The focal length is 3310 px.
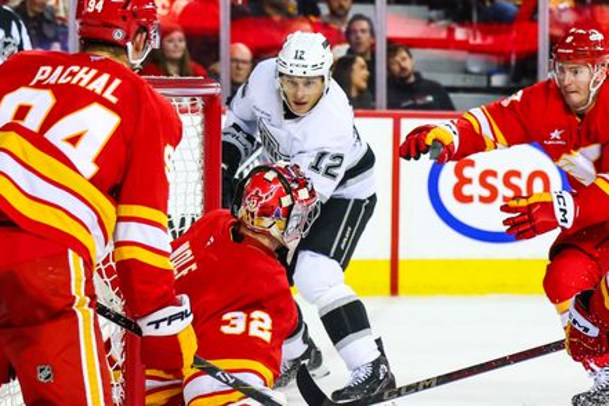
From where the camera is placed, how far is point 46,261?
5.48 metres

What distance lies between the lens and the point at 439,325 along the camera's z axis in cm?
1255

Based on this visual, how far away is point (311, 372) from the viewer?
10.1 m

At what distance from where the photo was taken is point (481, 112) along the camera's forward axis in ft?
31.1

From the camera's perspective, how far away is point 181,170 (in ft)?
26.8

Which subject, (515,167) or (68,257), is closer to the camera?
(68,257)

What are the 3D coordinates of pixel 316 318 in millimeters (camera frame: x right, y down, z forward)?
(49, 451, 12933)

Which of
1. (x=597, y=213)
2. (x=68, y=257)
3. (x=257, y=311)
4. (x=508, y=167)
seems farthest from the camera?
(x=508, y=167)

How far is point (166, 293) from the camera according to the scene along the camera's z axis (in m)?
5.60

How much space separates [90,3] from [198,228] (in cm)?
155

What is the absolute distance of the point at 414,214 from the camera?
14.3 meters

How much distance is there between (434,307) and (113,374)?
7.23 m

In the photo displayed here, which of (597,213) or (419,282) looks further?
(419,282)

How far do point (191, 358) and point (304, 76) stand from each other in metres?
3.06

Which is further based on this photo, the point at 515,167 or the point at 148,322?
the point at 515,167

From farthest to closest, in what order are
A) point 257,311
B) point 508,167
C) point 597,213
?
point 508,167, point 597,213, point 257,311

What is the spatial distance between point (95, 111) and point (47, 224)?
0.21m

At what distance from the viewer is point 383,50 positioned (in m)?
15.0

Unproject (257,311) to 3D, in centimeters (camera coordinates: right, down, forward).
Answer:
(-9, 22, 669)

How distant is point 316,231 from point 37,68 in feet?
12.0

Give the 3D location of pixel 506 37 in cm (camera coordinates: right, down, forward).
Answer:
(94, -77, 1544)

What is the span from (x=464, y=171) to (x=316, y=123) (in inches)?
201

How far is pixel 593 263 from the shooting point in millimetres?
9019
